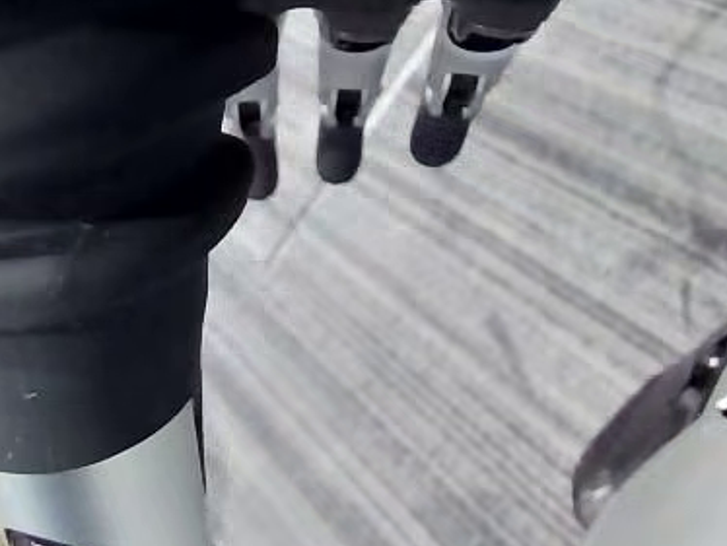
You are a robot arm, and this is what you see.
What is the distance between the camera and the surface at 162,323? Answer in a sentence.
Measured from the camera, the surface at 162,323 is 6.6 cm away.

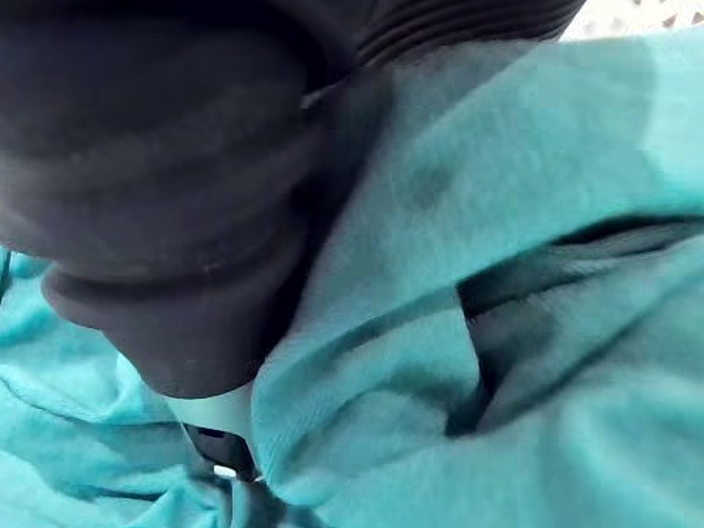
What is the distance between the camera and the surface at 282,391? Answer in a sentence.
Measured from the camera, the surface at 282,391 is 6.4 cm away.

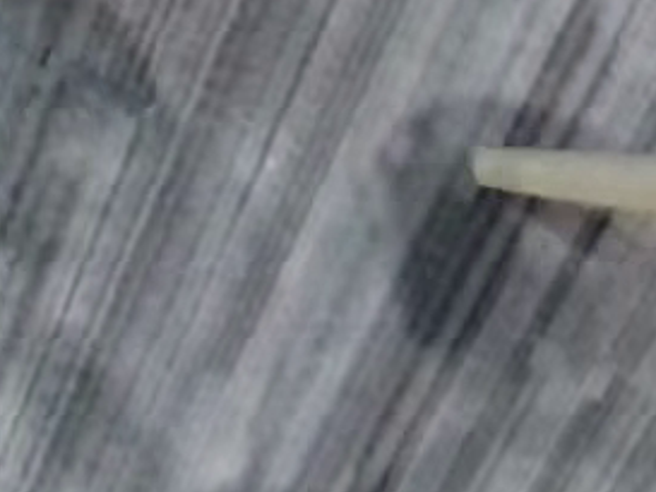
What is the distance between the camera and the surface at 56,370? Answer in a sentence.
Measured from the camera, the surface at 56,370 is 52.2 cm away.

